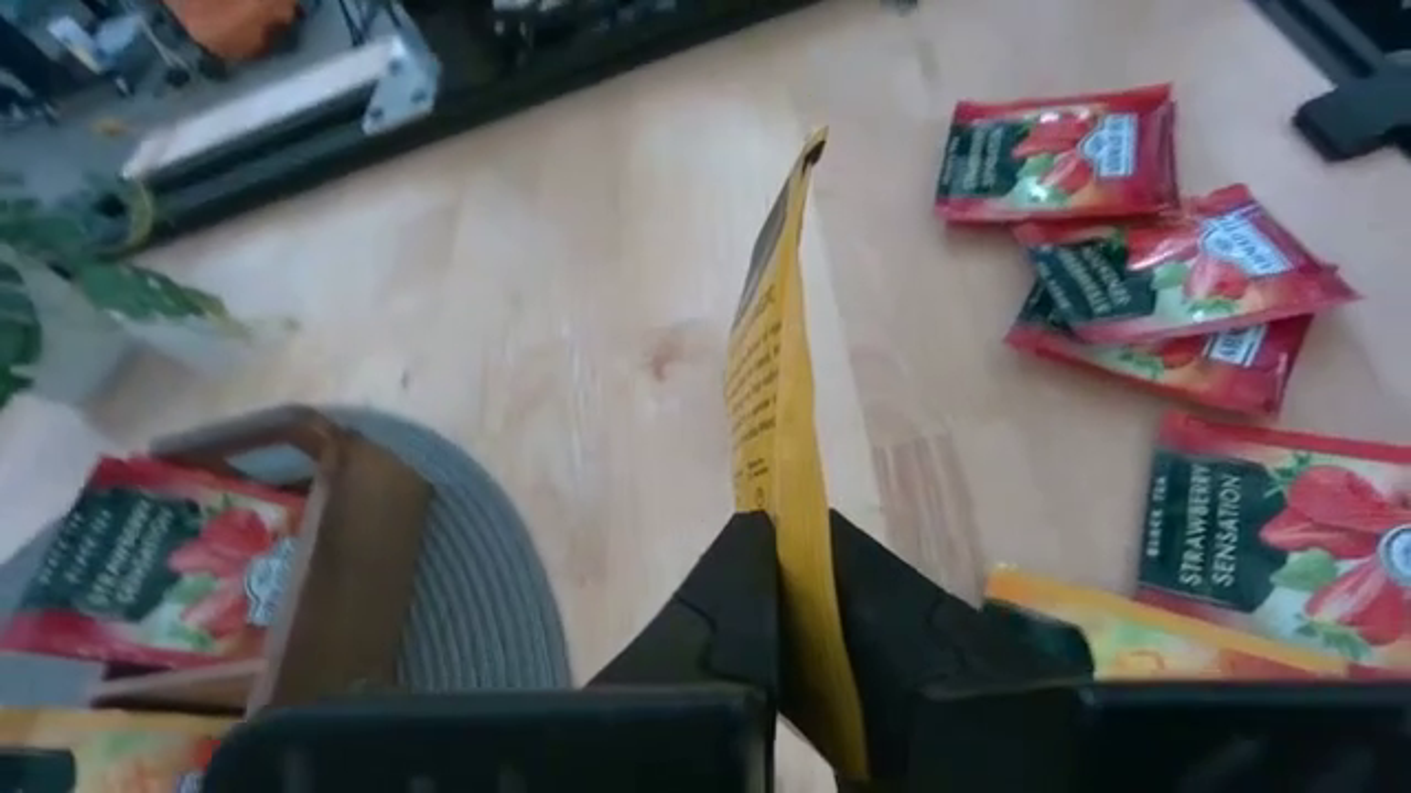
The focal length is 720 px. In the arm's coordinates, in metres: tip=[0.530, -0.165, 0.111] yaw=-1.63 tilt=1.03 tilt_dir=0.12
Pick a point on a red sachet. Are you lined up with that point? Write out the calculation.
Red sachet: pixel (1065, 157)
Where the gripper would land if lowered vertically: (867, 711)
Gap right in the picture ≈ 0.099 m
Gap up in the picture ≈ 0.177 m
Picture right, in the arm's axes = (cos(yaw), sin(yaw)) = (cos(-1.63), sin(-1.63)) = (-0.059, -0.998)
Picture up, in the arm's axes = (-sin(yaw), cos(yaw)) = (0.998, -0.059)
Move = gap right × picture right + gap up × picture up = 0.099 × (-0.059, -0.998) + 0.177 × (0.998, -0.059) = (0.171, -0.109) m
Target = tip + move = (0.530, -0.165) + (0.171, -0.109) = (0.701, -0.274) m
Length of the move = √(0.171² + (-0.109)²) = 0.203 m
Lined up (within 0.02 m)? 0.203 ≥ 0.02, so no
